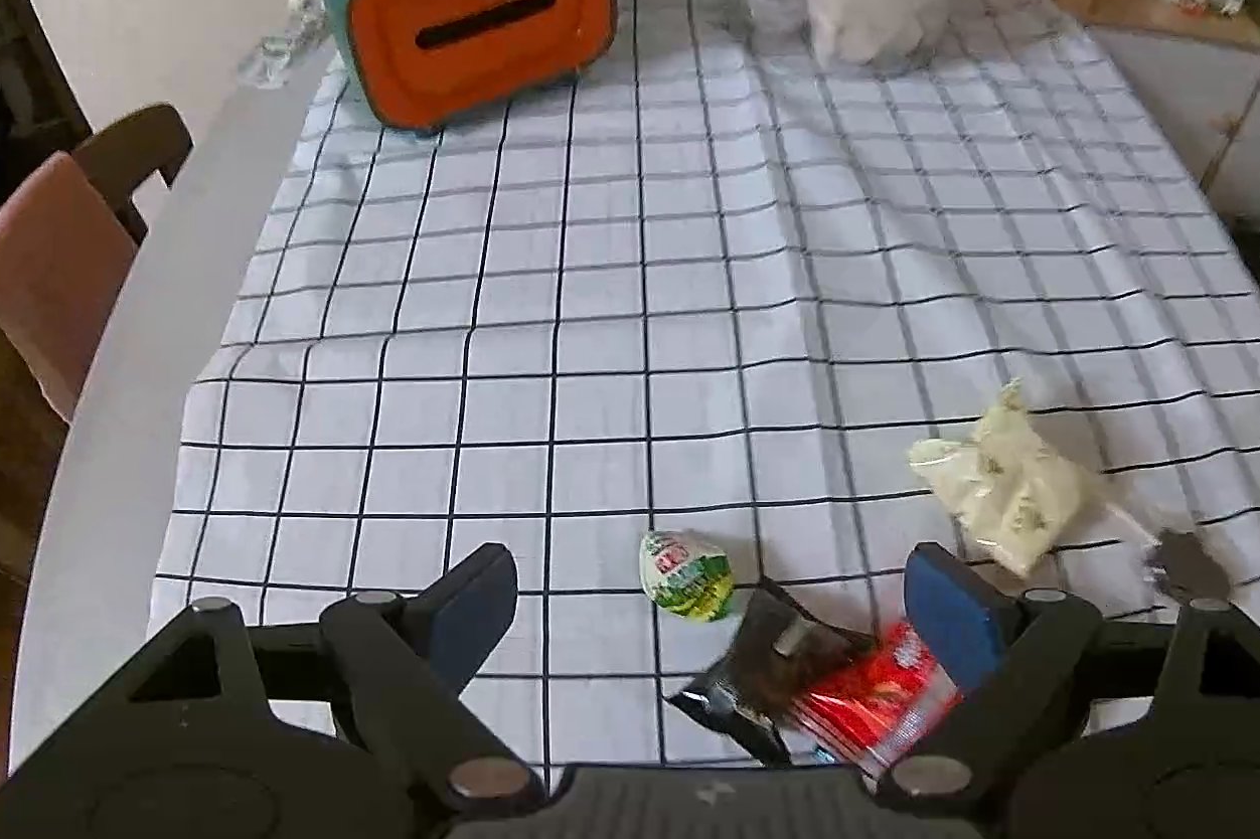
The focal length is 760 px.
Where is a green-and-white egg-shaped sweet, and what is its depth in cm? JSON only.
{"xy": [685, 573], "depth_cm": 30.4}
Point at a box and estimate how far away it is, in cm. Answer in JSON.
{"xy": [479, 8], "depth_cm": 42.9}
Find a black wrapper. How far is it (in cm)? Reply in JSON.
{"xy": [771, 662], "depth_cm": 27.0}
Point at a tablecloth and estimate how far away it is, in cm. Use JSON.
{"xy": [680, 270], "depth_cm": 41.9}
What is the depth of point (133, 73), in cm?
75.8
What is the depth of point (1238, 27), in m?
0.626
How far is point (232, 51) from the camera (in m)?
0.781
